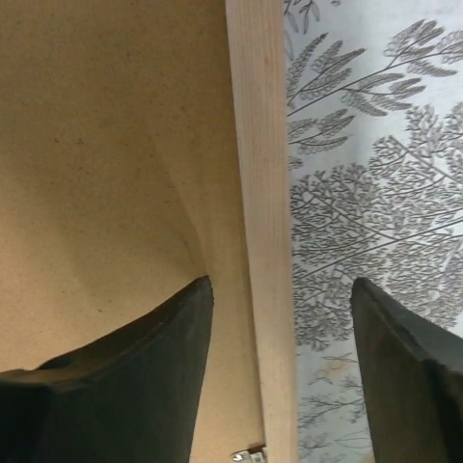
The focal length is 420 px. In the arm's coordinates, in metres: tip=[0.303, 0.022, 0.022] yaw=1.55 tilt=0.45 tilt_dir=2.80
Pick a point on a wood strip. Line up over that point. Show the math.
Wood strip: pixel (254, 18)
Spot straight below the gripper: (275, 268)
Gap right in the image ≈ -0.005 m
Gap up in the image ≈ 0.086 m
Image right, in the arm's axes = (cos(yaw), sin(yaw)) = (cos(1.55), sin(1.55)) = (0.021, 1.000)
Image up, in the arm's axes = (-sin(yaw), cos(yaw)) = (-1.000, 0.021)
Move = gap right · image right + gap up · image up = -0.005 · (0.021, 1.000) + 0.086 · (-1.000, 0.021) = (-0.086, -0.003) m
Goal = tip + move = (0.303, 0.022) + (-0.086, -0.003) = (0.217, 0.019) m
Length of the move = √((-0.086)² + (-0.003)²) = 0.086 m
Lined up before moving (within 0.02 m)? 0.086 ≥ 0.02, so no
